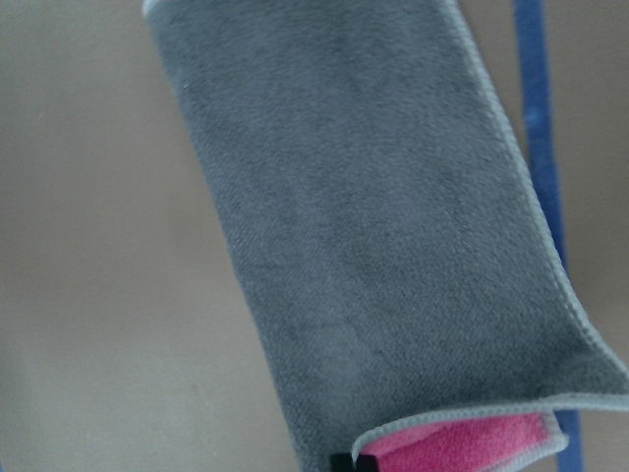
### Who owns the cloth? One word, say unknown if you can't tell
Unknown

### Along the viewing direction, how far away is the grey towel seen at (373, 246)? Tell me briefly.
Maybe 7.8 inches.

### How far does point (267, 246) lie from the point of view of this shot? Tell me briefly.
8.4 inches from the camera.

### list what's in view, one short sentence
A grey cloth, a pink cloth partly under it, and a blue strip on a tan surface.

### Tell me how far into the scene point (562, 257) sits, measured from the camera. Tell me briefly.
Maybe 7.1 inches.

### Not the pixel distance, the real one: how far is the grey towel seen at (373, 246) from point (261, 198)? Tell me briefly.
The distance is about 2.2 inches.

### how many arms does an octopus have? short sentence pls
An octopus has eight arms.

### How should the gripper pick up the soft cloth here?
Pinch it gently at an edge or corner and lift slowly so it doesn't bunch up.

